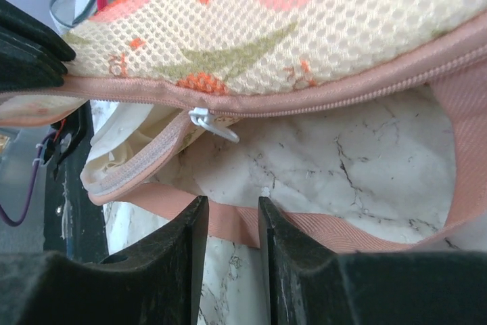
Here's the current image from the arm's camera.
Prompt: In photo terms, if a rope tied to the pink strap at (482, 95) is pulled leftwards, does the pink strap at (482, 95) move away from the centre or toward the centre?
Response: Toward the centre.

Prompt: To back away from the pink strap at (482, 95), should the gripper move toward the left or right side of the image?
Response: Left.

